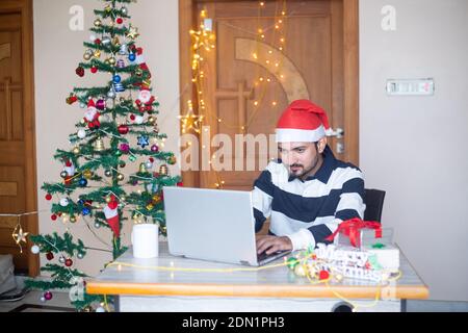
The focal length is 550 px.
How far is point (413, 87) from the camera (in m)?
3.648
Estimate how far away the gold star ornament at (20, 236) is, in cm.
289.8
